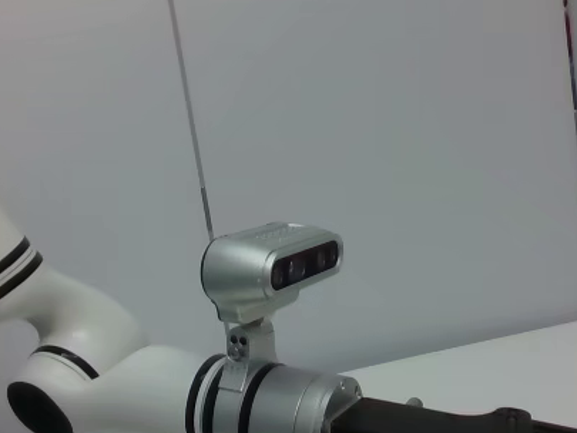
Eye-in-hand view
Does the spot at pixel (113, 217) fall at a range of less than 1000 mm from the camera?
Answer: yes
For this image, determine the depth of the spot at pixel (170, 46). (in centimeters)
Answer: Roughly 83.9 cm from the viewpoint.
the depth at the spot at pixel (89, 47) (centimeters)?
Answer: 82.5 cm.
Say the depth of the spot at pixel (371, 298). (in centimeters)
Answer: Its depth is about 90.6 cm.
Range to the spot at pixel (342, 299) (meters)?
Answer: Maybe 0.900 m.
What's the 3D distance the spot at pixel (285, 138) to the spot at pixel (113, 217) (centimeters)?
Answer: Straight line: 18.7 cm.
